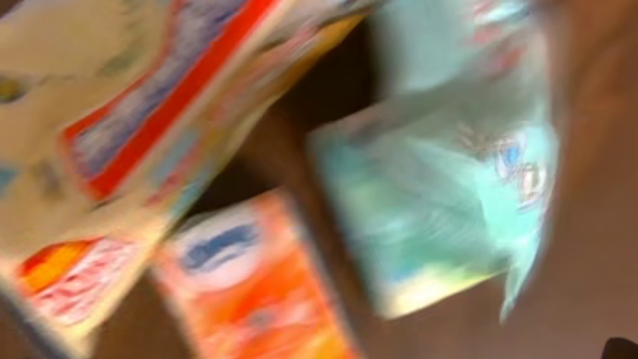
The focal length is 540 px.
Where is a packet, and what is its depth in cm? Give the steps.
Position in the image: (240, 280)
Edge pixels: (189, 339), (325, 277)
Size in pixels = sqrt((325 - 189)**2 + (339 - 277)**2) = 149 px
Actual size ~ 5.2 cm
Distance = focal length * actual size / size in pixels = 540 * 5.2 / 149 = 18.8 cm
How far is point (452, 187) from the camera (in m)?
0.18
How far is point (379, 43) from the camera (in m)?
0.22
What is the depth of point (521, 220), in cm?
17.7
